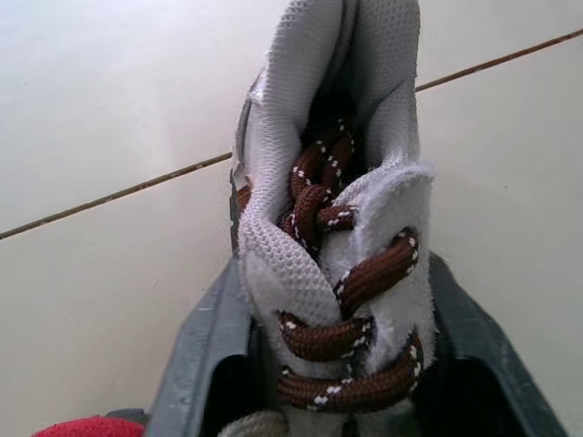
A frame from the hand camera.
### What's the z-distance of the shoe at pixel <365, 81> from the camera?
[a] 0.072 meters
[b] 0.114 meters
a

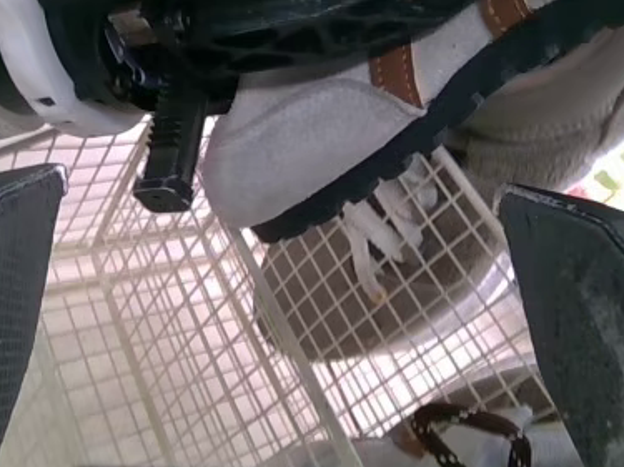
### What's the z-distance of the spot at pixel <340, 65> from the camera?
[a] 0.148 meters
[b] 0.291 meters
a

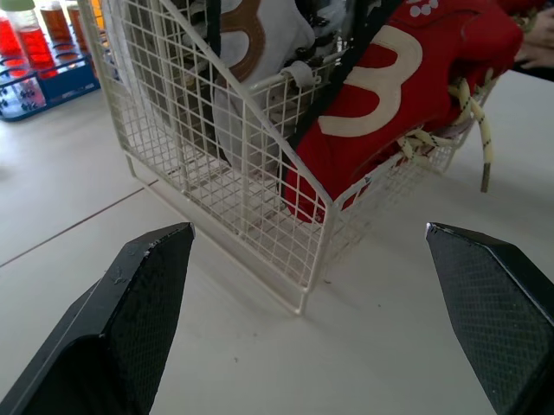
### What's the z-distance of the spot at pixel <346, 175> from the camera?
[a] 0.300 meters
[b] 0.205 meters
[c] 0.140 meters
b

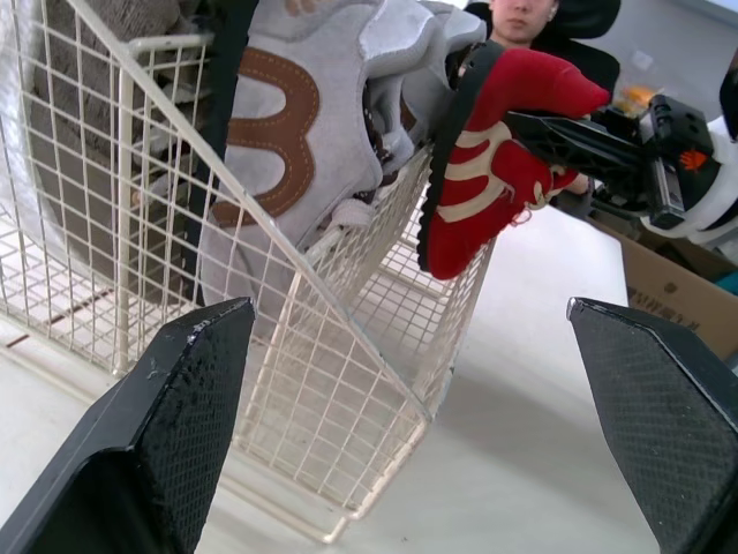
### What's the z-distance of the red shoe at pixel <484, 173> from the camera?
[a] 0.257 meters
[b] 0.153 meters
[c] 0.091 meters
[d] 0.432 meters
a

